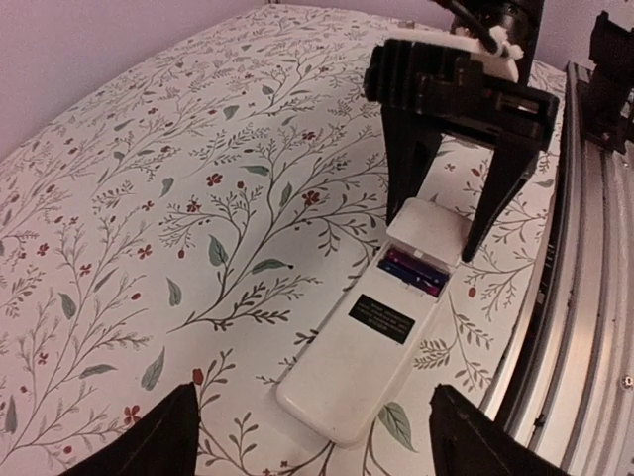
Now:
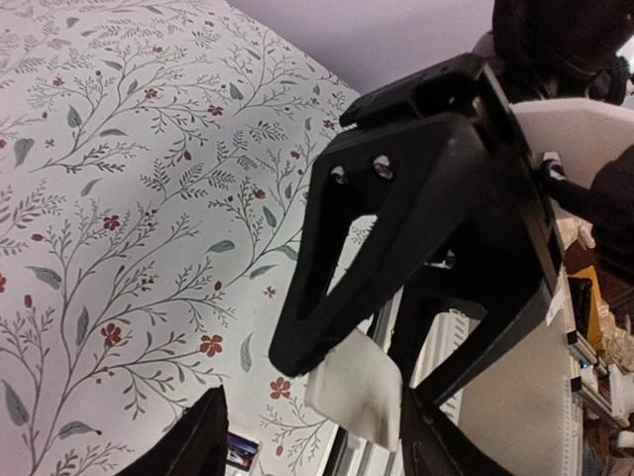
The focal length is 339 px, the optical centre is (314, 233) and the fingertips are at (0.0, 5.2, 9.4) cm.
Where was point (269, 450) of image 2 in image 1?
[461, 290]
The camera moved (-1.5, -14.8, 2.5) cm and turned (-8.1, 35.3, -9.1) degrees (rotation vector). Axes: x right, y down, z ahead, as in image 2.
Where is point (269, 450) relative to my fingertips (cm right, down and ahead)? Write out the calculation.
In image 1: (461, 290)
Lens distortion: too large to triangulate
Estimated depth ≈ 21.2 cm
Right of the camera ≈ -3.2 cm
Down from the camera ≈ 15.9 cm
Offset = (right, down, depth) − fingertips = (-3.2, 15.9, 21.2) − (0.0, 5.2, 9.4) = (-3.2, 10.7, 11.8) cm
Between the fingers? no
